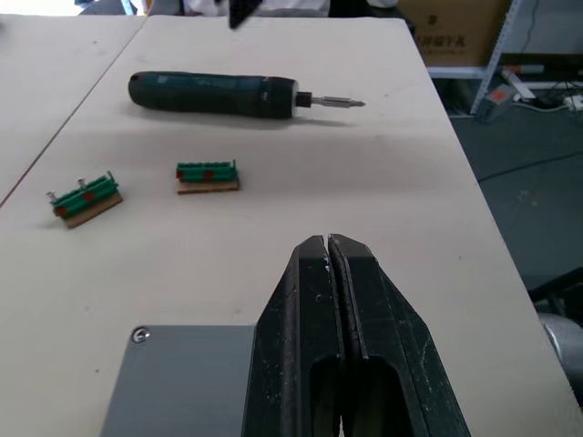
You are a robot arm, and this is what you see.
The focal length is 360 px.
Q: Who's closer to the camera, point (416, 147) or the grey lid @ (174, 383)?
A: The nearer one is the grey lid @ (174, 383).
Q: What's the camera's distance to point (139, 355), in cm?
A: About 14.8 cm.
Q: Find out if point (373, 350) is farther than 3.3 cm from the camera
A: yes
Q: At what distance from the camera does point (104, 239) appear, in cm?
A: Maybe 25.8 cm.
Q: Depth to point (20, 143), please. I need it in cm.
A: It's 33.4 cm away.
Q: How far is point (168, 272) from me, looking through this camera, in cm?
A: It's roughly 23.9 cm from the lens.
